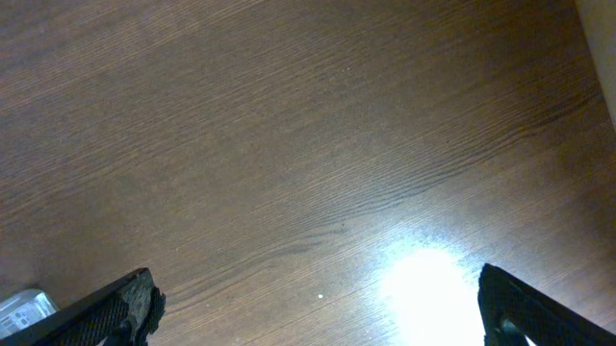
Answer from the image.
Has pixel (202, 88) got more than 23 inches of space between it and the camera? No
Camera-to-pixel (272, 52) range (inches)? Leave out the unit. 13.7
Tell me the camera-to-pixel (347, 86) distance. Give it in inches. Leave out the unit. 14.1
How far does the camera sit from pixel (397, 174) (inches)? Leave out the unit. 14.7
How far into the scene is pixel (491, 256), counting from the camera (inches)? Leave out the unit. 15.7
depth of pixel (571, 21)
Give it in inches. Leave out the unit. 15.2
